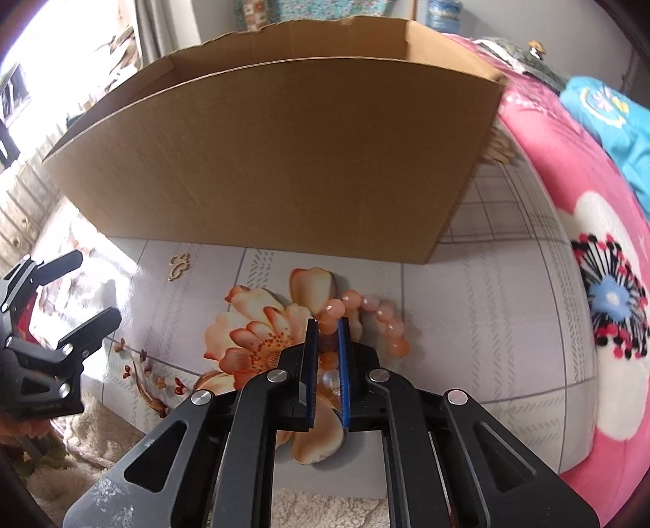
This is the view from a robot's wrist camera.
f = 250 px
Q1. Who's farther from the camera here, the point at (206, 121) or the point at (195, 296)? Use a full sentence.
A1. Looking at the point at (206, 121) and the point at (195, 296), the one further back is the point at (195, 296).

Q2. Which is closer to the camera if you compare the point at (284, 461) and the point at (456, 125)? Use a full sentence.
A2. Of the point at (284, 461) and the point at (456, 125), the lower depth value goes to the point at (456, 125).

Q3. How far from the camera would you say the point at (379, 236) is? Use a full sentence.
A3. Measured from the camera, the point at (379, 236) is 14.5 centimetres away.

Q4. Could you estimate how far the point at (501, 365) is from the camera? Use a full sentence.
A4. The camera sees the point at (501, 365) at a depth of 12.2 centimetres.

Q5. How far away from the viewer does the point at (325, 477) sit? Use a full sentence.
A5. From the lens, the point at (325, 477) is about 10.6 centimetres away.

Q6. What distance is there between the point at (325, 477) and the point at (206, 121)? Use a full sentence.
A6. Measured in 3D, the distance from the point at (325, 477) to the point at (206, 121) is 19.1 centimetres.

Q7. What is the direct line distance between the point at (379, 236) and the point at (195, 296)? Use a full sentence.
A7. The point at (379, 236) and the point at (195, 296) sit about 13.5 centimetres from each other.

